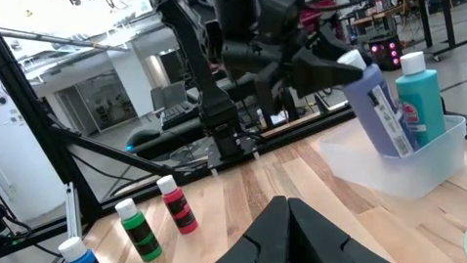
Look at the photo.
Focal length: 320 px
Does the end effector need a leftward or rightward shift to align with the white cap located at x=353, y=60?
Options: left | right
right
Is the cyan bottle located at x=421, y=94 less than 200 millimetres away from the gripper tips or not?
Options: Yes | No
No
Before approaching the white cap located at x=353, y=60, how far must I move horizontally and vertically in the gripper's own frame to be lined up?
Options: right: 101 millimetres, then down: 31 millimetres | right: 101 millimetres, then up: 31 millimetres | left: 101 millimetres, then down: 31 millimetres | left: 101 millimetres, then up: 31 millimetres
right: 101 millimetres, then up: 31 millimetres
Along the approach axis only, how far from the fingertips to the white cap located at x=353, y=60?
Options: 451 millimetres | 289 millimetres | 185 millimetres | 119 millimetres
289 millimetres
